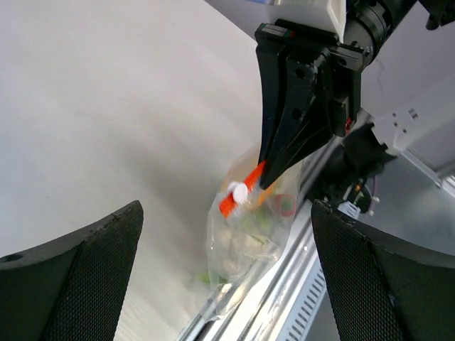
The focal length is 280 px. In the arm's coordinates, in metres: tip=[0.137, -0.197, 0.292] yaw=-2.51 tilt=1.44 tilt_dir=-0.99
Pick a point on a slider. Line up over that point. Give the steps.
Slider: at (237, 190)
Spot straight below the gripper: (157, 288)
Offset right in the image ≈ 0.026 m
Offset up in the image ≈ 0.037 m
Image right, in the arm's axes = (cos(yaw), sin(yaw)) = (cos(-2.51), sin(-2.51)) = (-0.807, -0.590)
Image up, in the arm's axes = (-sin(yaw), cos(yaw)) = (0.590, -0.807)
Move = offset right × image right + offset up × image up = 0.026 × (-0.807, -0.590) + 0.037 × (0.590, -0.807) = (0.001, -0.045) m
Goal = tip + move = (0.137, -0.197) + (0.001, -0.045) = (0.138, -0.242) m
Length of the move = √(0.001² + (-0.045)²) = 0.045 m
Lined up before the move (within 0.02 m)? 0.045 ≥ 0.02, so no
